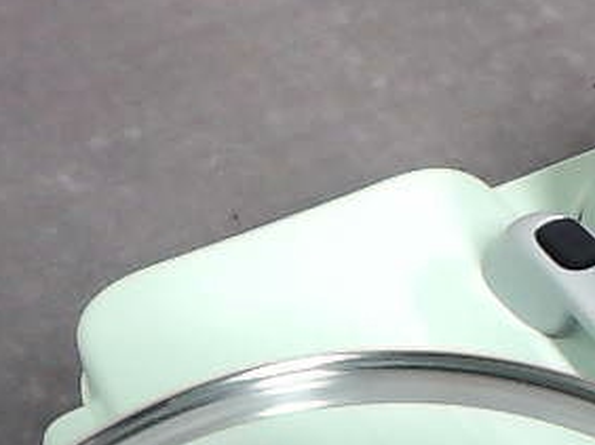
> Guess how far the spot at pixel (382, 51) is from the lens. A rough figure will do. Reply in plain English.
56 centimeters or so.
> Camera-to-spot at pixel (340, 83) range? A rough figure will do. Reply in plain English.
The spot at pixel (340, 83) sits about 54 centimeters away.
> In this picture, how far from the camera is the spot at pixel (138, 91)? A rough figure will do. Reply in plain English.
The depth is 54 centimeters.
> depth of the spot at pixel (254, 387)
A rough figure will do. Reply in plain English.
18 centimeters from the camera.
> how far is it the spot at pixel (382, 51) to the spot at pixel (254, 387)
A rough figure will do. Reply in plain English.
Just about 41 centimeters.
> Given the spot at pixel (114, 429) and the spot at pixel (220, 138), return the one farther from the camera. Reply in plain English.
The spot at pixel (220, 138) is the farther one.
